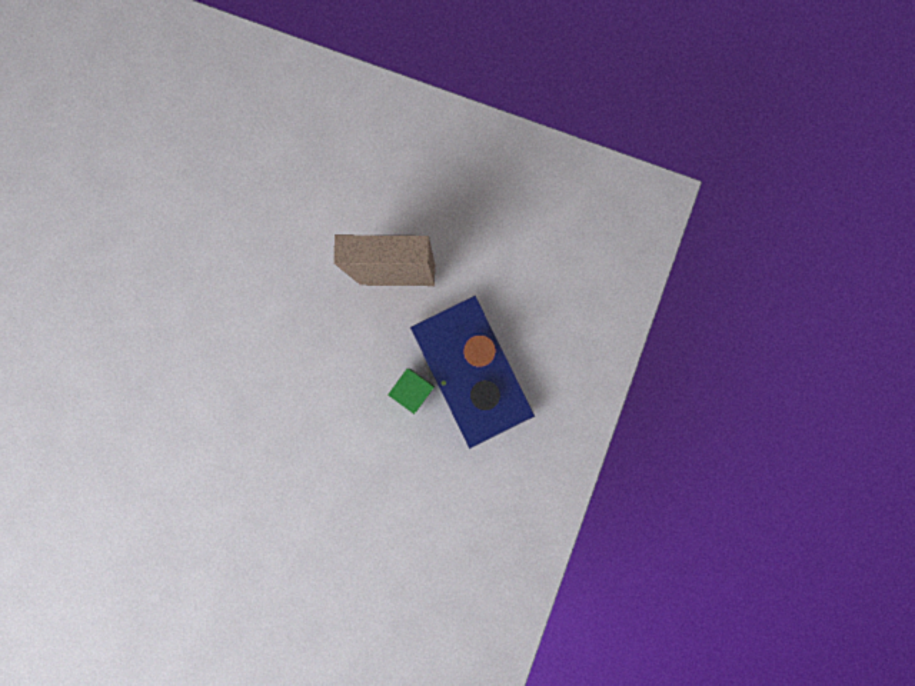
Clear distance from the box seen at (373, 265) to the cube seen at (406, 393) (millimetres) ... 131 mm
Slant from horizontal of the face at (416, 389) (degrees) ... 1°
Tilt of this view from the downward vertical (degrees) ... 2°
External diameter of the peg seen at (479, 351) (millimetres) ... 46 mm
